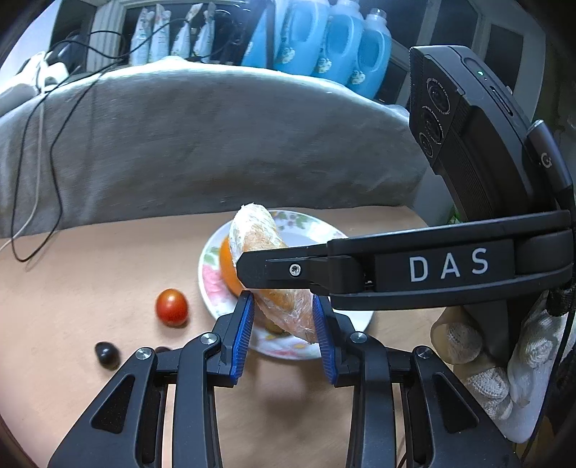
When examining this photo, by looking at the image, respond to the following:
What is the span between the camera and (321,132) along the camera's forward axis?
255 millimetres

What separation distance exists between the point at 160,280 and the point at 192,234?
0.246 feet

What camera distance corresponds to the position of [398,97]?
1.039 meters

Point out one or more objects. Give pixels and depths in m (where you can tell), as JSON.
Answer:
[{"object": "grey blanket", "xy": [216, 144], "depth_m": 0.222}, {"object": "cherry tomato", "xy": [171, 306], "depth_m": 0.161}, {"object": "dark grape", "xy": [107, 355]}]

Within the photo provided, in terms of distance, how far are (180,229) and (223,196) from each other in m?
0.070

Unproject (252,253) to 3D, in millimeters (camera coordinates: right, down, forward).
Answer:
(-15, 7, 100)

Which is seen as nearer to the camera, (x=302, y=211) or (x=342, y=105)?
(x=342, y=105)

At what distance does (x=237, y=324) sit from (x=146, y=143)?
8.30 inches

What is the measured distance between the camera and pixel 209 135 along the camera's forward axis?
0.212 metres

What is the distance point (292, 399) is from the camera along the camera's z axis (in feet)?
0.483

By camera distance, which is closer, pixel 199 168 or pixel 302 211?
pixel 199 168

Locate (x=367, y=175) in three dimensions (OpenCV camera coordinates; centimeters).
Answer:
(13.6, -10.4, 33.5)

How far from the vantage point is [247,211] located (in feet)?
0.447

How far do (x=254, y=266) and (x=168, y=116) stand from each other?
188 millimetres

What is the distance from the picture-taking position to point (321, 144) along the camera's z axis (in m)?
0.268

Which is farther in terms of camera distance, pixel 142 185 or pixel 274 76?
pixel 142 185

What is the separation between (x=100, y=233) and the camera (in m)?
0.213

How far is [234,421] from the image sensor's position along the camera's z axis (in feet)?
0.408
